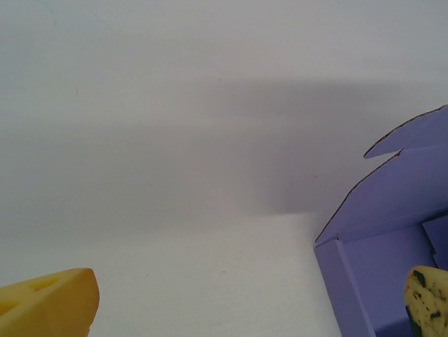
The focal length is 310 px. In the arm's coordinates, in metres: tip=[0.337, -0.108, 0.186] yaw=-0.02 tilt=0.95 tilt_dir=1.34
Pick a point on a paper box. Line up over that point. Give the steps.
Paper box: at (398, 222)
Where the gripper would land: (193, 308)
Gap right in the image: about 0.193 m
Gap up in the image: about 0.079 m
Image right, in the arm's axes = (cos(yaw), sin(yaw)) = (cos(-0.02), sin(-0.02)) = (1.000, -0.020)
Image up, in the arm's axes = (-sin(yaw), cos(yaw)) = (0.020, 1.000)
Move = gap right * image right + gap up * image up = 0.193 * (1.000, -0.020) + 0.079 * (0.020, 1.000) = (0.195, 0.075) m
New position = tip + move = (0.337, -0.108) + (0.195, 0.075) = (0.532, -0.033) m
Length of the move = sqrt(0.195^2 + 0.075^2) = 0.209 m
Lined up before the move (within 0.02 m)? 0.209 >= 0.02, so no
